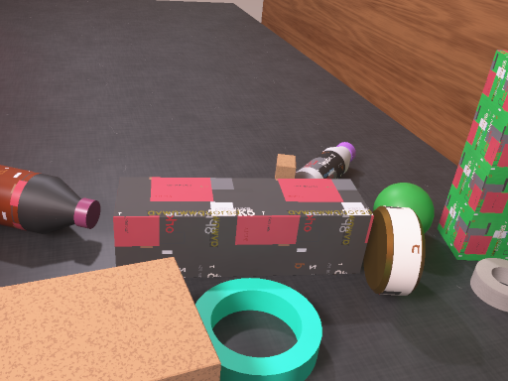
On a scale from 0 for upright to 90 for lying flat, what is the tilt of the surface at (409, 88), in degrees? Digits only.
0

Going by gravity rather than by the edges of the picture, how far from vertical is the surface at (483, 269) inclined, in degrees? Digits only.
90

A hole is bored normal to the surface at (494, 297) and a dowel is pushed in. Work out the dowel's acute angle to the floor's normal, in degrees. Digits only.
89

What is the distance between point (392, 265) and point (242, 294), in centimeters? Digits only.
14

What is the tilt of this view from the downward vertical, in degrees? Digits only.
60

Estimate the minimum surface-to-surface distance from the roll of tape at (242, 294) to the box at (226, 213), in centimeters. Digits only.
3

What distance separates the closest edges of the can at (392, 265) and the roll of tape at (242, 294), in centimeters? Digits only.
7

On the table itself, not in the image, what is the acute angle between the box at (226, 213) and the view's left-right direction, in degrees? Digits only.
8

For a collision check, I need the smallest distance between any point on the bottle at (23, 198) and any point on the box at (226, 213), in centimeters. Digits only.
2

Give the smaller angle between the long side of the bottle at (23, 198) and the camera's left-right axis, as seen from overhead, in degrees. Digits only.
13

